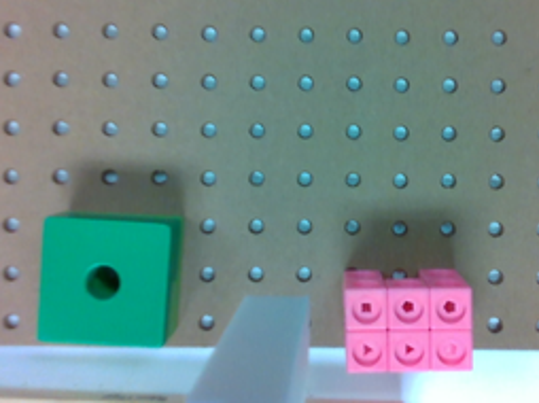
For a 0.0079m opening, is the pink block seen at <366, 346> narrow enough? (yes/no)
No.
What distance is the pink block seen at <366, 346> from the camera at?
Estimated at 30.4cm.
